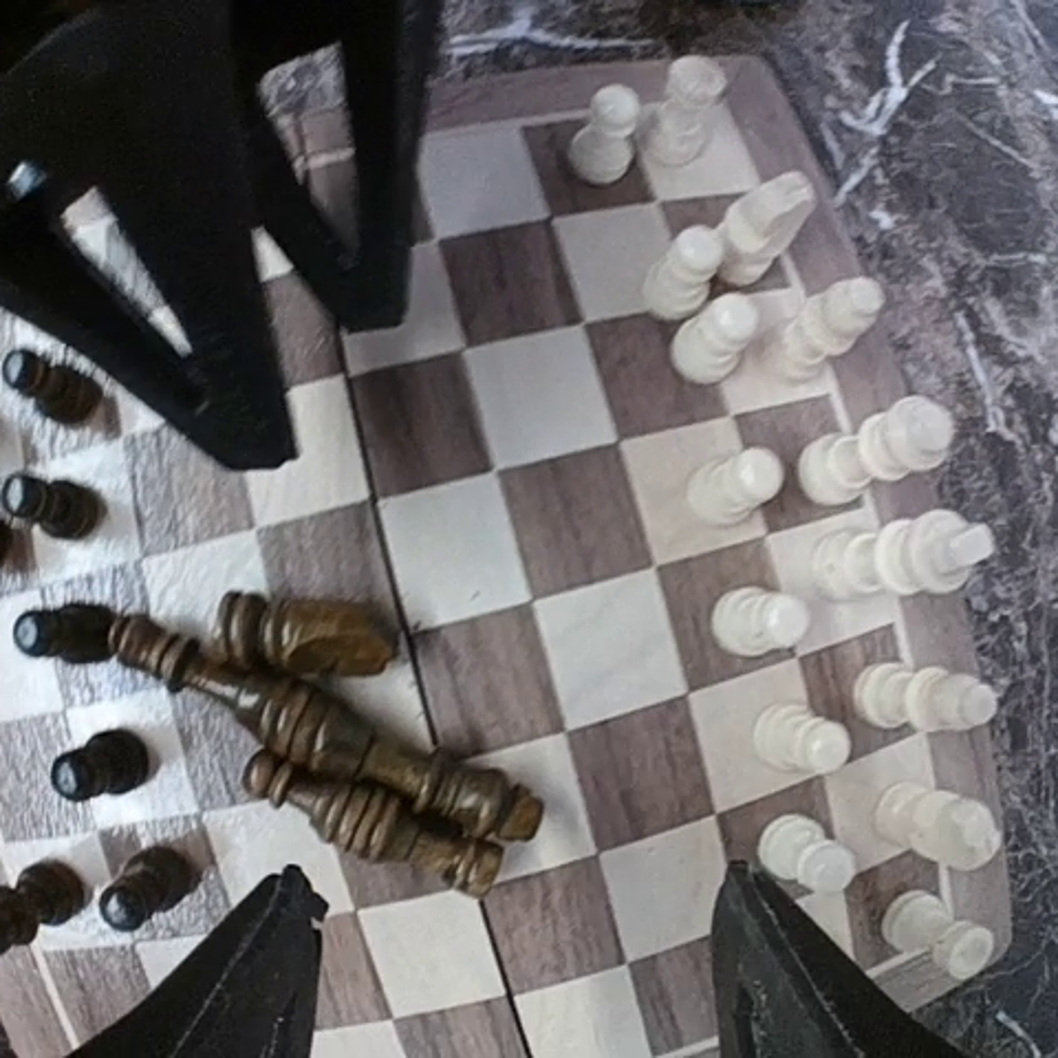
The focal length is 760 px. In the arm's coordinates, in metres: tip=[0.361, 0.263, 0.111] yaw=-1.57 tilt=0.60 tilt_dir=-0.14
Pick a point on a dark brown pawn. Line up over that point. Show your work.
Dark brown pawn: at (45, 898)
Where the gripper would land: (491, 822)
Offset right in the image ≈ -0.107 m
Offset up in the image ≈ -0.027 m
Image right, in the arm's axes = (cos(yaw), sin(yaw)) = (cos(-1.57), sin(-1.57)) = (0.001, -1.000)
Image up, in the arm's axes = (-sin(yaw), cos(yaw)) = (1.000, 0.001)
Move = offset right · image right + offset up · image up = -0.107 · (0.001, -1.000) + (-0.027) · (1.000, 0.001) = (-0.027, 0.107) m
Target = tip + move = (0.361, 0.263) + (-0.027, 0.107) = (0.334, 0.370) m
Length of the move = √((-0.027)² + 0.107²) = 0.110 m
Lined up before the move (within 0.02 m)? 0.110 ≥ 0.02, so no
